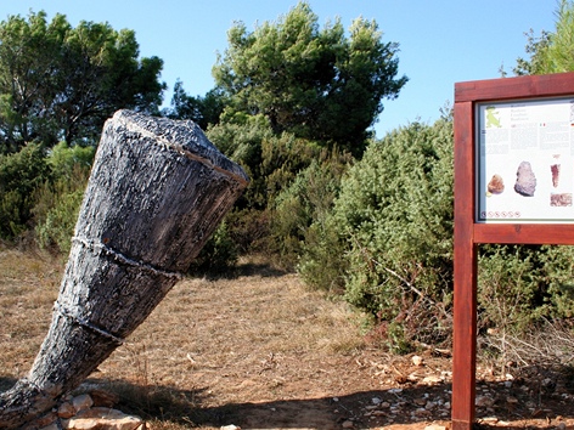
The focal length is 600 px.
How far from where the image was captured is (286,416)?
12.8 ft

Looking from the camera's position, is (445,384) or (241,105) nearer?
(445,384)

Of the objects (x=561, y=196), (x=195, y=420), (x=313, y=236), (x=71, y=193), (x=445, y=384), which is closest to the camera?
(x=561, y=196)

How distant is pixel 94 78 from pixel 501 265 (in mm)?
17980

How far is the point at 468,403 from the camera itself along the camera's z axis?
3401 mm

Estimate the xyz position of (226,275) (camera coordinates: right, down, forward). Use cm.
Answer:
(-100, 100, 986)

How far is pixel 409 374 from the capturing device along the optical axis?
4.67m

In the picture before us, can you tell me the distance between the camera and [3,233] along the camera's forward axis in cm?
1237

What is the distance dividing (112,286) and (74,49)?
60.0 ft

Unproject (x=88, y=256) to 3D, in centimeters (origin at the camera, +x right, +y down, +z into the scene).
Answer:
(-112, 24, 334)

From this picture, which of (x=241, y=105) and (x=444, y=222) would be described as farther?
(x=241, y=105)

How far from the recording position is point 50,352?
3.44 meters

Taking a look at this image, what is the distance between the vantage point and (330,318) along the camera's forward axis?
6.51m

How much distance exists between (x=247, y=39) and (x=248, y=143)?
1063 centimetres

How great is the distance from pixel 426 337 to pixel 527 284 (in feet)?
3.06

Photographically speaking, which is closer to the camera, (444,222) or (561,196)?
(561,196)

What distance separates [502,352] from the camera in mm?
4404

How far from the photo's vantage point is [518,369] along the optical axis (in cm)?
438

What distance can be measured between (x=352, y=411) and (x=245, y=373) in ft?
3.70

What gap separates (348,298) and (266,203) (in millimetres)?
6916

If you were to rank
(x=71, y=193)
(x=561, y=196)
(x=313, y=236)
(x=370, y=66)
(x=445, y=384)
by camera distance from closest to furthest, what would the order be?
(x=561, y=196), (x=445, y=384), (x=313, y=236), (x=71, y=193), (x=370, y=66)

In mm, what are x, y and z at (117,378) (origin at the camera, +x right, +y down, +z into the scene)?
(-1332, 1284, 4668)

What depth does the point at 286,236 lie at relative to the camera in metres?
10.5
